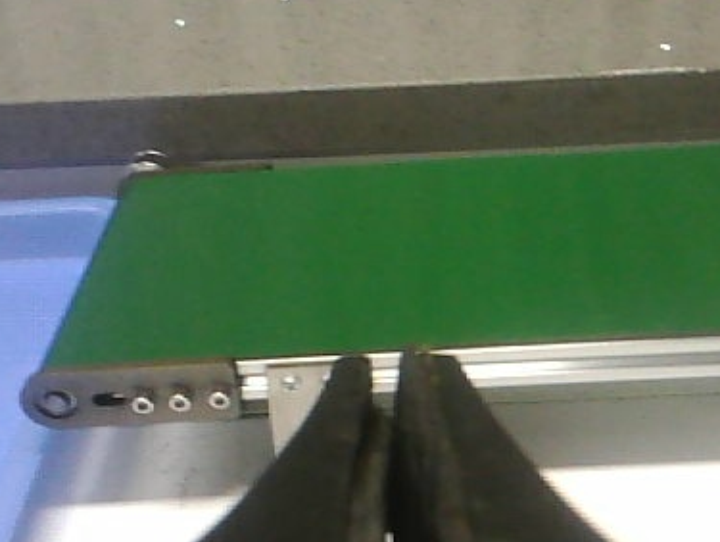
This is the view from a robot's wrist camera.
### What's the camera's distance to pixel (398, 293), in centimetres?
about 39.6 centimetres

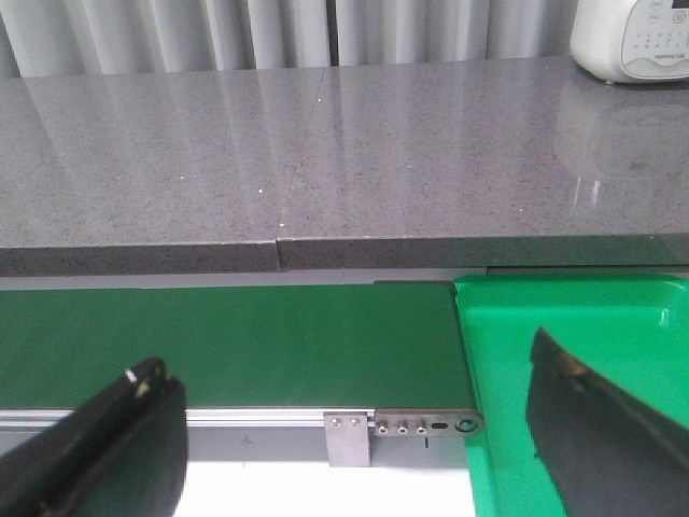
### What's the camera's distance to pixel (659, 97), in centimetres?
about 81.8 centimetres

